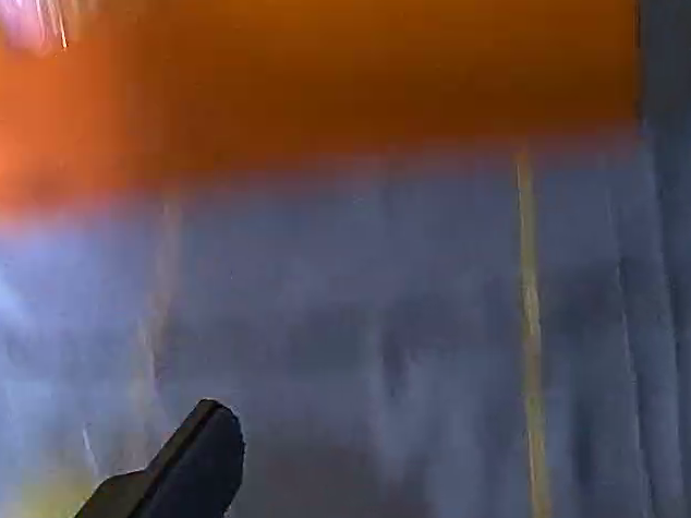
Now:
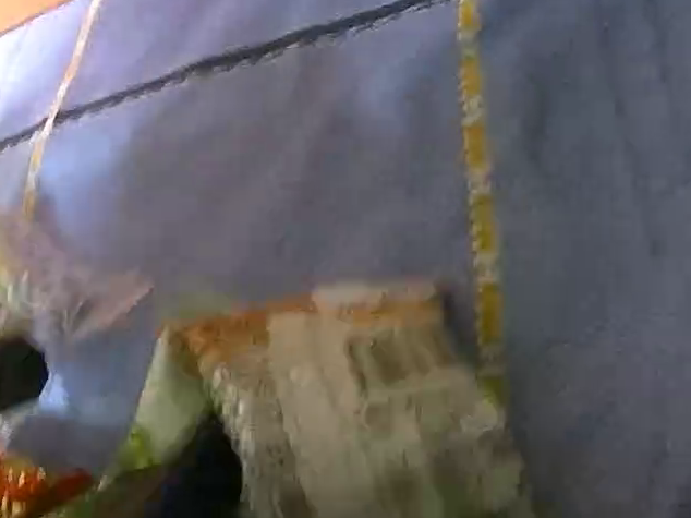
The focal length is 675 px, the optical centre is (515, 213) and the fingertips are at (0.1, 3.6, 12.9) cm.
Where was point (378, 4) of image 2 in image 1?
[456, 322]
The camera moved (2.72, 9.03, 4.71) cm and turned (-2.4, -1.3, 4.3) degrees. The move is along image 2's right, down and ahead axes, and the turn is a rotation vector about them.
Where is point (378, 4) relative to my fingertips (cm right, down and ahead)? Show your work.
Match in image 1: (456, 322)
Lens distortion: small
Corrected for the turn = (456, 322) rotated by (2.4, 1.3, -4.3) degrees = (479, 297)
Shift in y = 297 - 4 = 293 px
Pixels from centre = 297 - 213 = 84 px
Depth = (focal length × move down - pixels from centre × move ahead) / shift = (675 × 9.03 - 84 × 4.71) / 293 = (6095.25 - 395.64) / 293 = 5699.61 / 293 = 19.5 cm
Right of the camera ≈ -4.1 cm
Down from the camera ≈ -6.3 cm
Offset = (right, down, depth) - fingertips = (-4.1, -6.3, 19.5) - (0.1, 3.6, 12.9) = (-4.2, -9.9, 6.6) cm
Between the fingers? no
